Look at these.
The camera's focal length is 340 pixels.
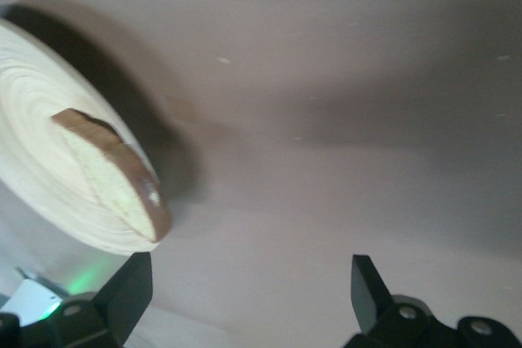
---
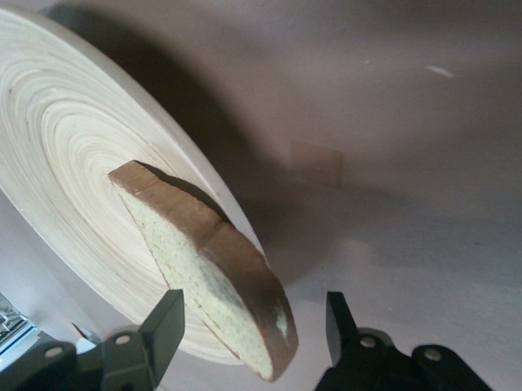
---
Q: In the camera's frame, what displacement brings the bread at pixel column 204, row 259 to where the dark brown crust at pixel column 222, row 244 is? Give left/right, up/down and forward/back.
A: right 0.3 inches, up 0.3 inches and back 0.1 inches
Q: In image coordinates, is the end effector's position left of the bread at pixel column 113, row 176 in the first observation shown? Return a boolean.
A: false
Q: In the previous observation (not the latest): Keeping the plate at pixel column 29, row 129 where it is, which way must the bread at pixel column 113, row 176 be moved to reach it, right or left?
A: left
